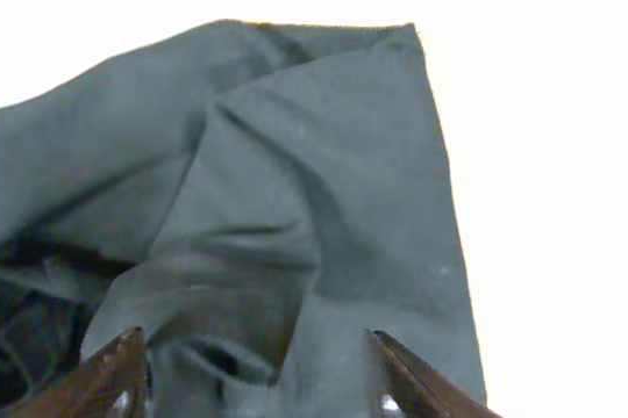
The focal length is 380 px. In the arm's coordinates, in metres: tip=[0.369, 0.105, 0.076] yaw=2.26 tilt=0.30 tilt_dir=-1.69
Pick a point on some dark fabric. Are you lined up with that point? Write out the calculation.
Dark fabric: pixel (220, 175)
Going straight down, the gripper lands at: (298, 250)
Error right in the picture: about -0.037 m
Error up in the picture: about 0.033 m
Picture right, in the arm's axes = (cos(yaw), sin(yaw)) = (cos(2.26), sin(2.26)) = (-0.636, 0.772)
Picture up, in the arm's axes = (-sin(yaw), cos(yaw)) = (-0.772, -0.636)
Move = error right * picture right + error up * picture up = -0.037 * (-0.636, 0.772) + 0.033 * (-0.772, -0.636) = (-0.002, -0.050) m
New position = tip + move = (0.369, 0.105) + (-0.002, -0.050) = (0.367, 0.055) m
Length of the move = sqrt((-0.002)^2 + (-0.050)^2) = 0.050 m
Lined up (within 0.02 m)? 0.050 >= 0.02, so no
